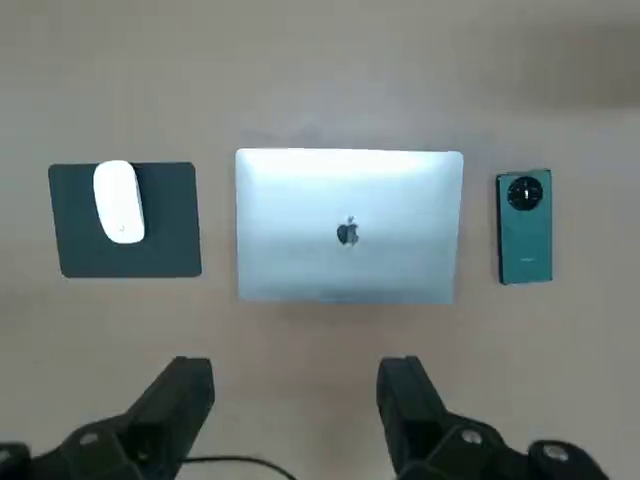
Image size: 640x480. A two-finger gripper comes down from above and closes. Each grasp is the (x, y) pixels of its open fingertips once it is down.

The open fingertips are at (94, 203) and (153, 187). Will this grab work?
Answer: Yes

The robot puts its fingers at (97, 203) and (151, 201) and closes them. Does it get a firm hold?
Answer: Yes

